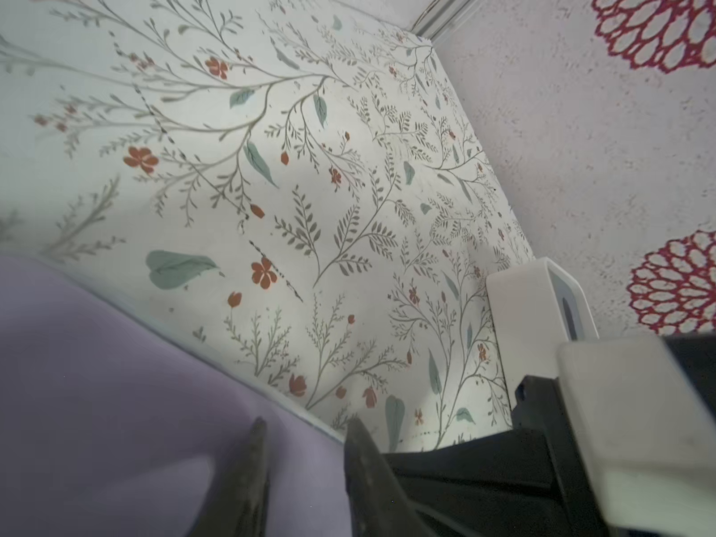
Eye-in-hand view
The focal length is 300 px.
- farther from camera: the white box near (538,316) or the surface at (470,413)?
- the white box near (538,316)
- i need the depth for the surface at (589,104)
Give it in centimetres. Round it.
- approximately 47 cm
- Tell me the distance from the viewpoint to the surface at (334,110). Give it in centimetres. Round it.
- approximately 27 cm
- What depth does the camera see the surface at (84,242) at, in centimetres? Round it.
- approximately 11 cm
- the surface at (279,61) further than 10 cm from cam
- yes
